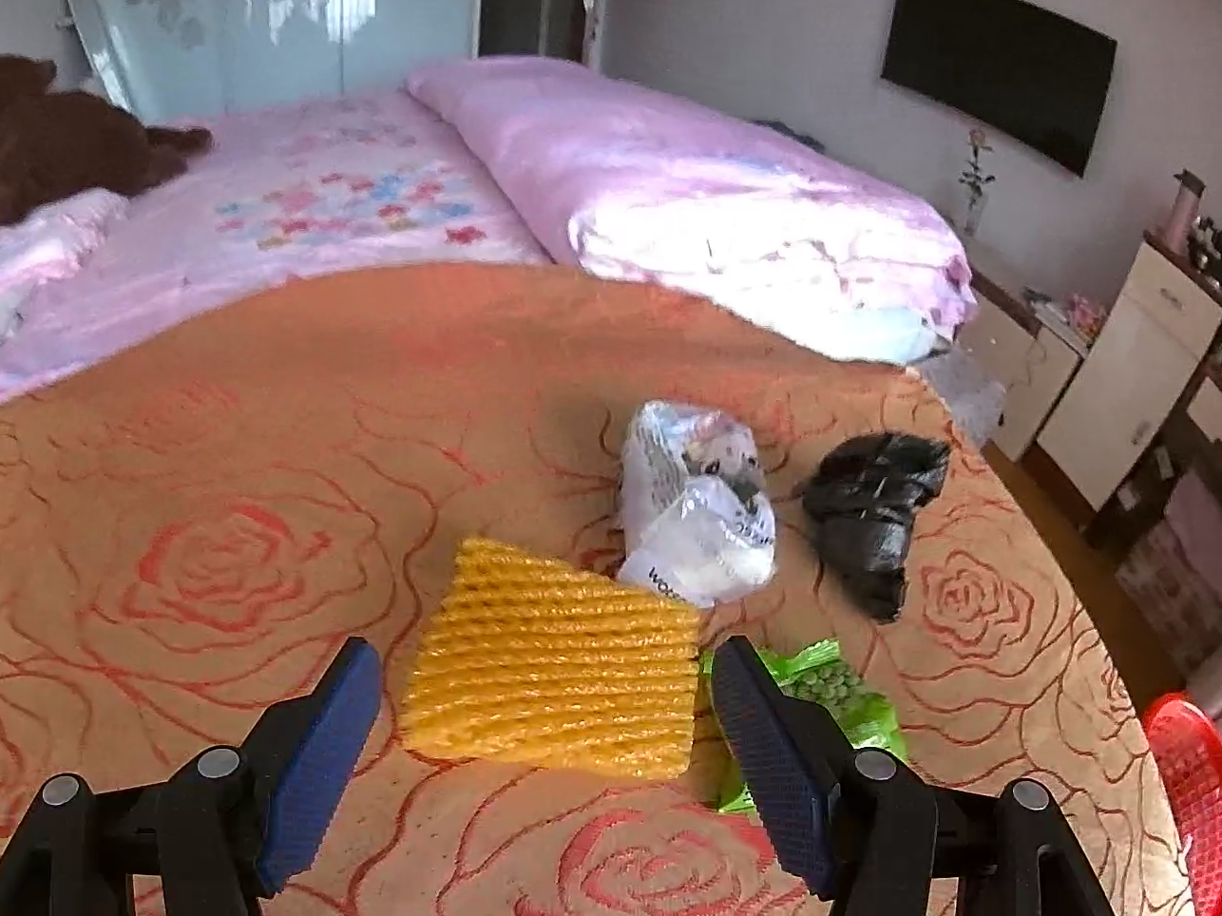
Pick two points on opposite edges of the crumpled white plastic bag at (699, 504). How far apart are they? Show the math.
True size ≈ 5.1 cm
Edge pixels: (619, 502), (771, 507)
Size in the image = √((771 - 619)² + (507 - 502)²) = 152 px
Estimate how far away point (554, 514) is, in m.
0.21
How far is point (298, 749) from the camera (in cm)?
7.7
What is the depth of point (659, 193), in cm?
59.7
